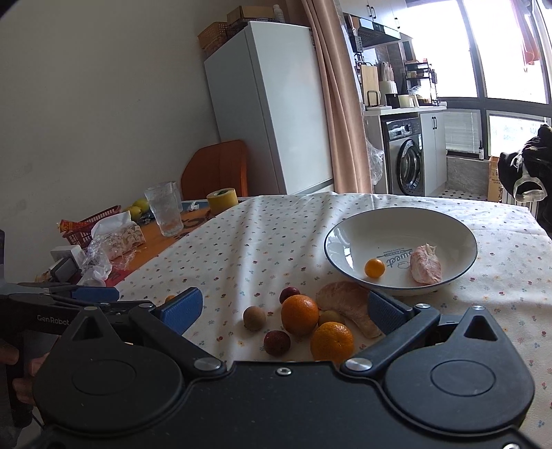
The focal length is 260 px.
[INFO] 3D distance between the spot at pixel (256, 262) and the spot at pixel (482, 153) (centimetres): 275
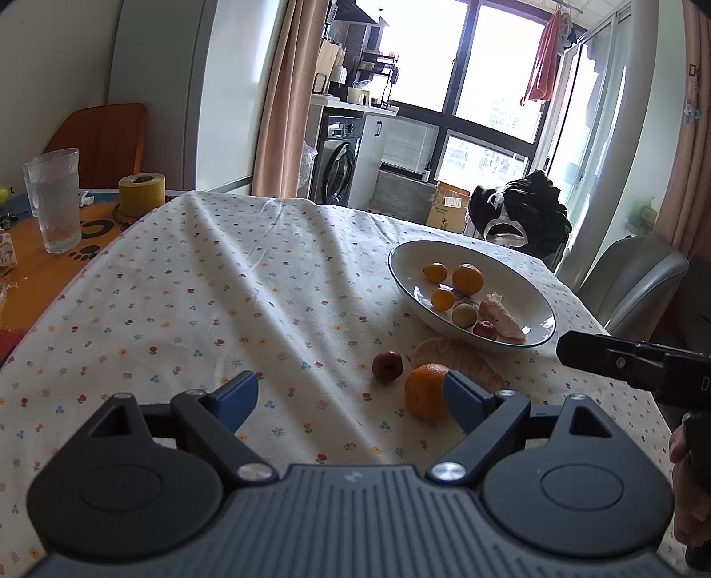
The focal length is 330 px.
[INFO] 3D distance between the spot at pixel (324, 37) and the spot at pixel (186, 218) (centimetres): 150
